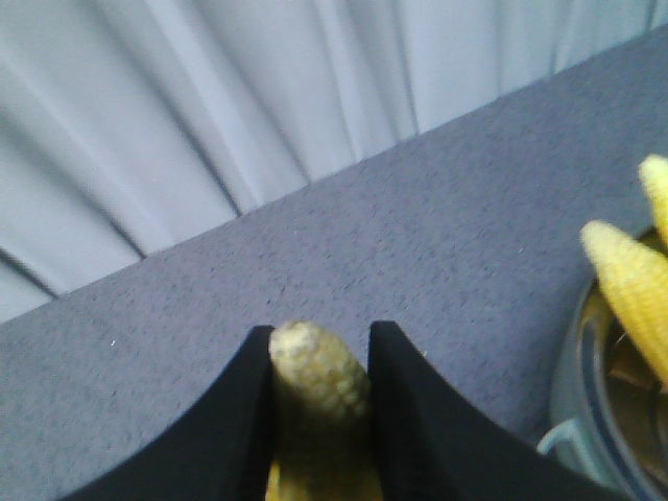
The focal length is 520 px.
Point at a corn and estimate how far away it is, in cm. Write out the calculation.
Position in the image: (324, 463)
Opposite edges: (277, 411), (370, 411)
Span in pixels = 370 - 277 = 93 px
Physical span: about 1.8 cm
Depth = focal length * physical span / span in pixels = 520 * 1.8 / 93 = 10.1 cm
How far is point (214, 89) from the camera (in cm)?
49.5
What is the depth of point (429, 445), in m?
0.070
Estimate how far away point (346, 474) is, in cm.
10.2
